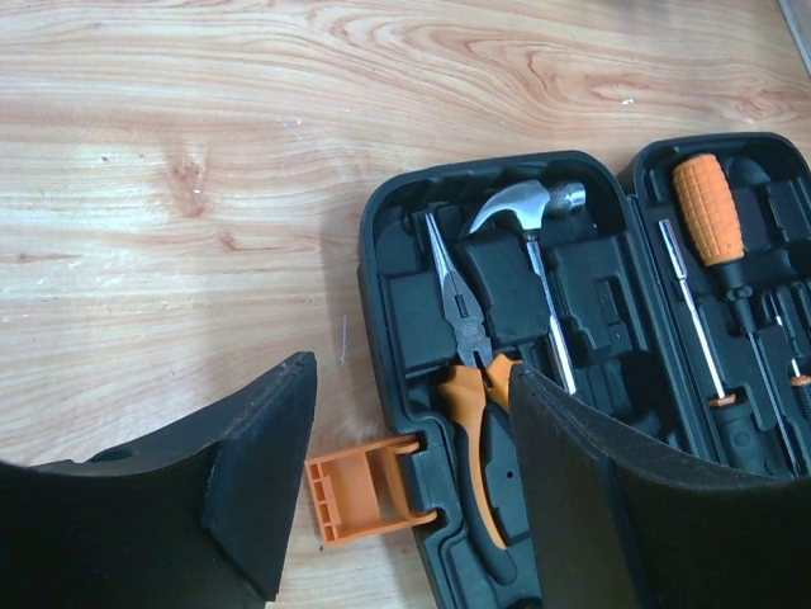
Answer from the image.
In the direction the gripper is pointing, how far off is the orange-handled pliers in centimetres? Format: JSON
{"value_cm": 3.3}

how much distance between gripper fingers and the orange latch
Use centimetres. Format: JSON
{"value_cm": 8.5}

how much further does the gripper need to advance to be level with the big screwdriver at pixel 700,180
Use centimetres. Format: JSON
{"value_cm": 15.6}

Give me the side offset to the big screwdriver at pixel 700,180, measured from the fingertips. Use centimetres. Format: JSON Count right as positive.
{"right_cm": 16.0}

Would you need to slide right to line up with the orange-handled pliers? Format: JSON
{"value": true}

